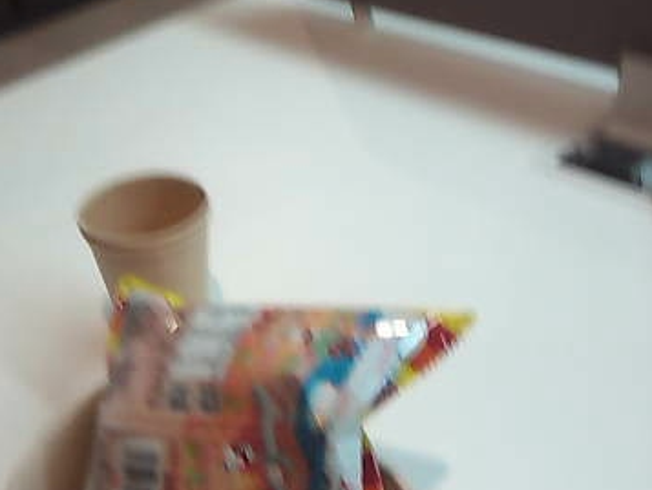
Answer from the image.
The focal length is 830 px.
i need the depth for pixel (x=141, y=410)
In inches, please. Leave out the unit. 14.3
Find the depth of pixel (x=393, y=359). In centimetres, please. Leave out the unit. 32.6
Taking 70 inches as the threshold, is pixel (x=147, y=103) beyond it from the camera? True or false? false
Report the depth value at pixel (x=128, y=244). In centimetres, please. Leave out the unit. 44.9
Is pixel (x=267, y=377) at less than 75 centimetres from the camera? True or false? true
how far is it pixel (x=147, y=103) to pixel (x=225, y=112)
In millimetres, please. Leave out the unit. 86
